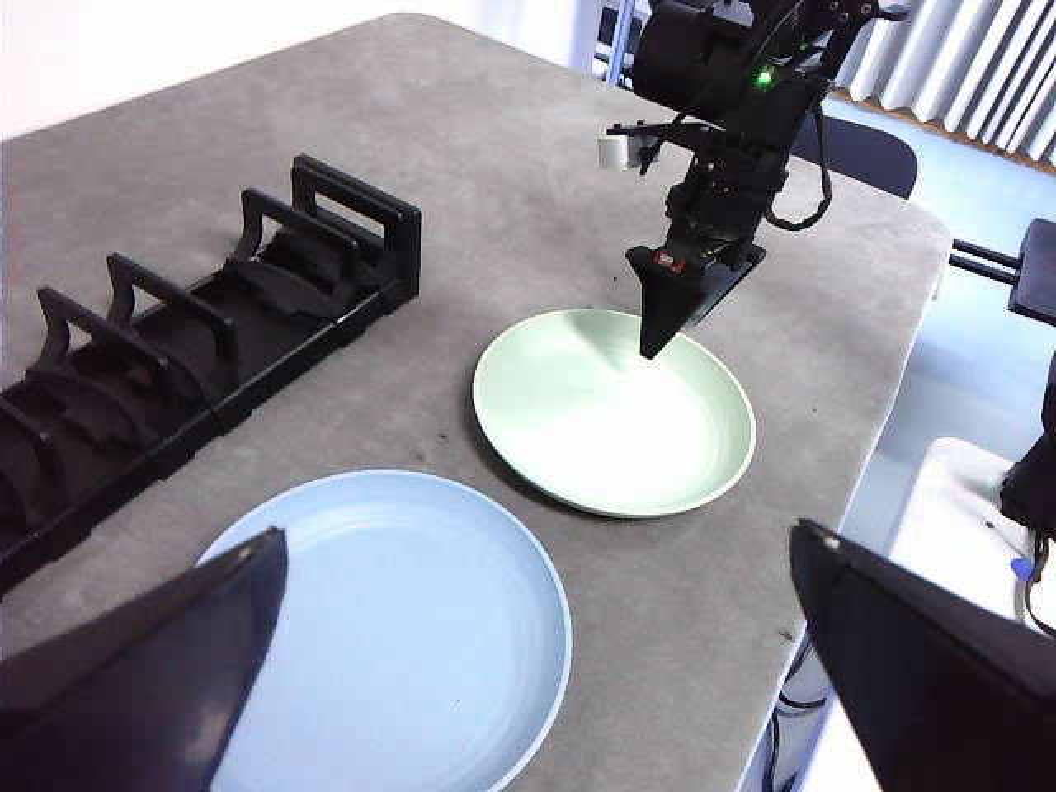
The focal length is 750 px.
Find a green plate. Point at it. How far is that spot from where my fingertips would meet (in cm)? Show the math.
Where the fingertips would meet: at (540, 548), depth: about 13.3 cm
Green plate: at (578, 429), depth: about 52.8 cm
Forward = object depth - fingertip depth = 52.8 - 13.3 = 39.5 cm
Right of the fingertips: about 2.7 cm
Down from the fingertips: about -0.4 cm
Straight-line distance = sqrt(forward^2 + right^2 + down^2) = sqrt(39.5^2 + 2.7^2 + (-0.4)^2) = 39.6 cm
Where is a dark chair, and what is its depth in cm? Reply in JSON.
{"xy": [867, 157], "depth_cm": 163.8}
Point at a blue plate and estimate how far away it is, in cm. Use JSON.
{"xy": [398, 627], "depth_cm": 40.5}
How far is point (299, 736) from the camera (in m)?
0.361
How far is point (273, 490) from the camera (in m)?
0.461
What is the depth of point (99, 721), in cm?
8.3
